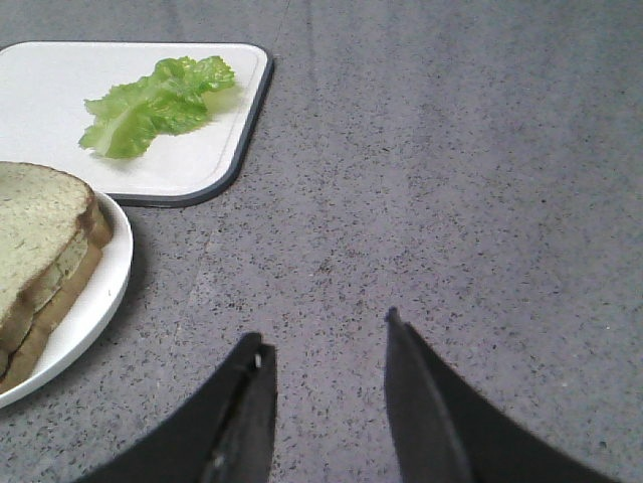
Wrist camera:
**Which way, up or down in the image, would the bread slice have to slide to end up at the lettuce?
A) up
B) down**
A

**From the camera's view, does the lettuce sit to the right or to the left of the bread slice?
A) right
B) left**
A

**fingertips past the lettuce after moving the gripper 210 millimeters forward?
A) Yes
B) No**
B

